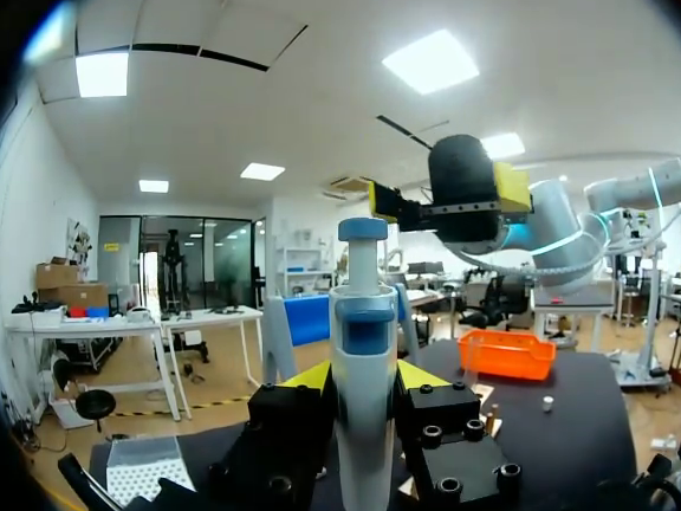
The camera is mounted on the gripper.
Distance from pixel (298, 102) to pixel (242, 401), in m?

2.74

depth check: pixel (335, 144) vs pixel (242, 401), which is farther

pixel (335, 144)

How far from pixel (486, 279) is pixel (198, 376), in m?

4.64

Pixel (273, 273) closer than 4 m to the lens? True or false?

False.

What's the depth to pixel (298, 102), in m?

2.12

